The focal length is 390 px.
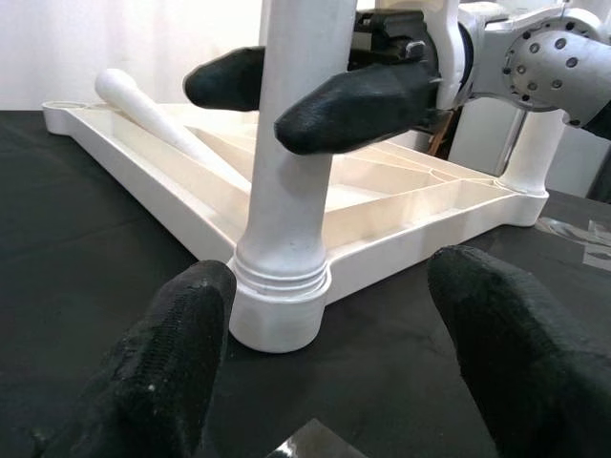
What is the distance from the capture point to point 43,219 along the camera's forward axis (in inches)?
12.55

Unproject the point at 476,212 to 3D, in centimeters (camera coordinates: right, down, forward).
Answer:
(16.1, -1.4, 37.1)

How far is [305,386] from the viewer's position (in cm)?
20.3

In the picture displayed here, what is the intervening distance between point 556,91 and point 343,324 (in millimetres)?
188

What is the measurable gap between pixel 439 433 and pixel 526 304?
0.486 feet

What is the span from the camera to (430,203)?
15.64 inches

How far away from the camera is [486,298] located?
76 mm

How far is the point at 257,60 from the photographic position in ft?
0.63

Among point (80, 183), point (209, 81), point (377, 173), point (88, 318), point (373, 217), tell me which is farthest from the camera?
point (377, 173)

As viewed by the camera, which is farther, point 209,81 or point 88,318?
point 88,318

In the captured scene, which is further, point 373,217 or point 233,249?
point 373,217

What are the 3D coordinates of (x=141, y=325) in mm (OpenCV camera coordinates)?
(-29, 17, 69)

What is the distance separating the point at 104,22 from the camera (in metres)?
0.65

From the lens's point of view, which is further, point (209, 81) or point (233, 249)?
point (233, 249)

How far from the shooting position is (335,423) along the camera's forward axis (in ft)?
0.61

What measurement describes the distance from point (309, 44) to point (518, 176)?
38.4cm

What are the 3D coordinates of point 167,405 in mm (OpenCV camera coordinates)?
(-21, 27, 60)

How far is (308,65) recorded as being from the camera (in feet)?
0.53

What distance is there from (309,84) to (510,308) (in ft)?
0.41

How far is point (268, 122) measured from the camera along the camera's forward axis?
6.92 inches

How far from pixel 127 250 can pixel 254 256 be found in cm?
14.1

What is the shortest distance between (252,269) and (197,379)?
13.4 centimetres

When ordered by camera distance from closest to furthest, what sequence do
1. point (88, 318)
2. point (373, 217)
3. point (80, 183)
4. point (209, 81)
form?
point (209, 81)
point (88, 318)
point (373, 217)
point (80, 183)
